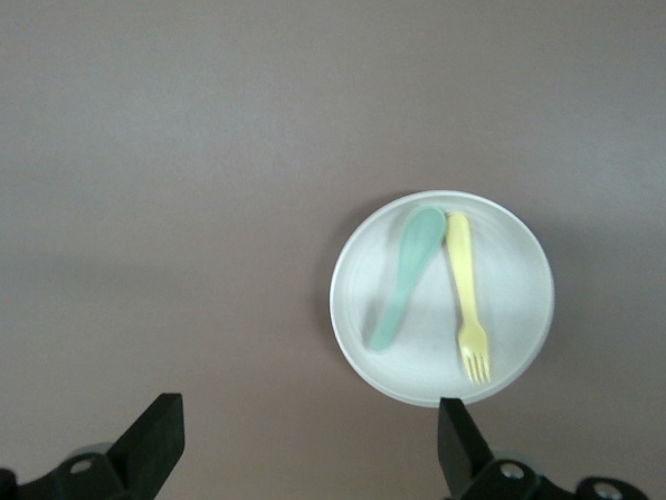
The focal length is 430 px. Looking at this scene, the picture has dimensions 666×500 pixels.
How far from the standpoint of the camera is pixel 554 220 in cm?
39.7

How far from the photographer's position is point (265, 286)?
41.6 cm

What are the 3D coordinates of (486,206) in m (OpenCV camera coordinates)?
(0.137, -0.039, 0.384)

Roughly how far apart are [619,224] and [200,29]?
417mm

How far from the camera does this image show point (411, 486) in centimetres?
44.4

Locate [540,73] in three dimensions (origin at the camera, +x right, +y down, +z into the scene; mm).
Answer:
(181, -154, 376)

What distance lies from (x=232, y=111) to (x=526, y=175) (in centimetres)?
27.2

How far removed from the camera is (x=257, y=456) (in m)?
0.445

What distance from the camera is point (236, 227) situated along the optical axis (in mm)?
407

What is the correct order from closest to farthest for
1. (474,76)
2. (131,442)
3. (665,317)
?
(131,442), (474,76), (665,317)

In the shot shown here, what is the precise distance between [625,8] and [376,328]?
13.83 inches

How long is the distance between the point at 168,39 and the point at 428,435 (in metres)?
0.448

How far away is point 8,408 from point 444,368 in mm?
448

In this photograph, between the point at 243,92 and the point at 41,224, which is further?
the point at 41,224

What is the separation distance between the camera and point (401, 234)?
0.400 meters

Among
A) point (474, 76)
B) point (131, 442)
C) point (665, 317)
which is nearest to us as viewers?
point (131, 442)

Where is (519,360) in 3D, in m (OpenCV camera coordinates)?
(0.176, 0.105, 0.404)

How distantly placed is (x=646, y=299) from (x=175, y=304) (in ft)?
1.482

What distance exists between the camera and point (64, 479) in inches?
3.88

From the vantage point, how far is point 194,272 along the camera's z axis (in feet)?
1.364

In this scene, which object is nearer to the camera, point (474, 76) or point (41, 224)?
point (474, 76)

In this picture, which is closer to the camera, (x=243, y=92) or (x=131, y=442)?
(x=131, y=442)

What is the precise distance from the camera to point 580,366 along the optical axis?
1.370ft
